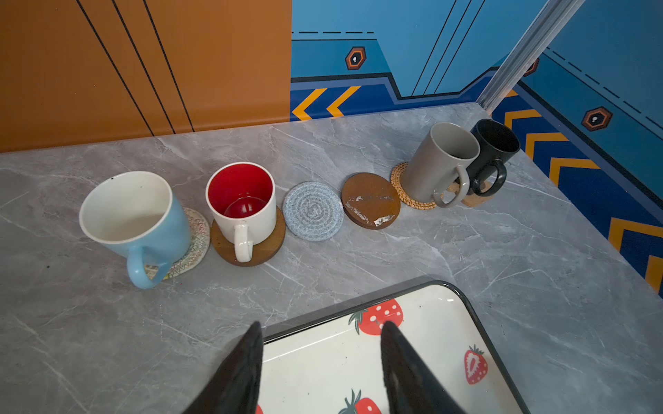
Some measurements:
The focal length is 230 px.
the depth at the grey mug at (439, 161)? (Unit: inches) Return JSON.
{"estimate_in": 14.0}
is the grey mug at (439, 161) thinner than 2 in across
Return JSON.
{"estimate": false}
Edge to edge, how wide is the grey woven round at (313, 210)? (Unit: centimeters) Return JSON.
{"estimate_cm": 10.1}
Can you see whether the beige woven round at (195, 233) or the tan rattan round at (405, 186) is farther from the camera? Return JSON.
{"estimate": "tan rattan round"}
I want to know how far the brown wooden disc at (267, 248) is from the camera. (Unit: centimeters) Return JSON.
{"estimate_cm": 34.5}
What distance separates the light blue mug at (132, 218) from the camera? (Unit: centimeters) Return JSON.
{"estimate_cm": 29.3}
